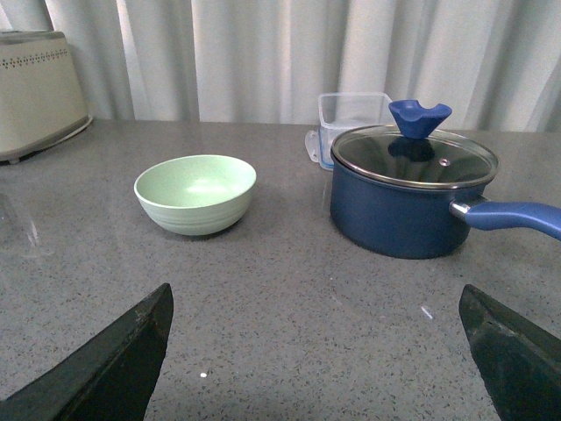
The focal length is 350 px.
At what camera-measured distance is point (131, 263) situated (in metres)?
0.353

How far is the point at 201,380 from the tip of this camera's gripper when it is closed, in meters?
0.184

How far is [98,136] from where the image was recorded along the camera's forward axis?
0.695 metres

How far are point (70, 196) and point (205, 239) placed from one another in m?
0.231

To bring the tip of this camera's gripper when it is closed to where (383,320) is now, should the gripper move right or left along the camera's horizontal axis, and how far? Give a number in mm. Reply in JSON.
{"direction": "right", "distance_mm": 78}

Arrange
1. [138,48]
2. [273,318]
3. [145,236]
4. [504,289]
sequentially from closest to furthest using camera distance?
[273,318] < [504,289] < [145,236] < [138,48]

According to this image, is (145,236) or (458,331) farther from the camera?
(145,236)

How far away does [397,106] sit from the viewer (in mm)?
364

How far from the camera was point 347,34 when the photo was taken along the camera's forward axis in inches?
26.46

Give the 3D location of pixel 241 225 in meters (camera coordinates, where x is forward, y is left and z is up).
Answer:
(0.415, 0.047, -0.013)

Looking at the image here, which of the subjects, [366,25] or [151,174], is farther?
[366,25]

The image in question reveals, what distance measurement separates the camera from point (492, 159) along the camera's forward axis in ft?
1.148

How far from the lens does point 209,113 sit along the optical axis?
770 millimetres

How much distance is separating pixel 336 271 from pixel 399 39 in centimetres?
54.8

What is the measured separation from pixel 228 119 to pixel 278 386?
0.640m

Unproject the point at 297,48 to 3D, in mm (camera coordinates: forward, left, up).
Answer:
(679, -32, 324)

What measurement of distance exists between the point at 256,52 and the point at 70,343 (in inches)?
25.28

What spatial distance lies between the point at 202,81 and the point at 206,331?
1.949ft

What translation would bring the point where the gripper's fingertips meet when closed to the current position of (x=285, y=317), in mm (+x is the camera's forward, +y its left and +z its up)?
(194, 4, -64)

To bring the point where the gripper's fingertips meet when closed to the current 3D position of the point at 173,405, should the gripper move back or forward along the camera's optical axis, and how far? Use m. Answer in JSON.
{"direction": "forward", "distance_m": 0.129}

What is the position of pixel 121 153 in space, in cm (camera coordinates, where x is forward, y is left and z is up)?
(61.6, 28.3, 10.8)

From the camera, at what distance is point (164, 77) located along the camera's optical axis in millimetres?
729

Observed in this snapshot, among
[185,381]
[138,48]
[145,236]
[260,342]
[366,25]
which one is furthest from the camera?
[138,48]

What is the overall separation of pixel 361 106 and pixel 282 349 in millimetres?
581

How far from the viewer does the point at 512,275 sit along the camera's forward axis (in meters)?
0.340

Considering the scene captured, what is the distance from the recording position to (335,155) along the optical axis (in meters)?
0.370
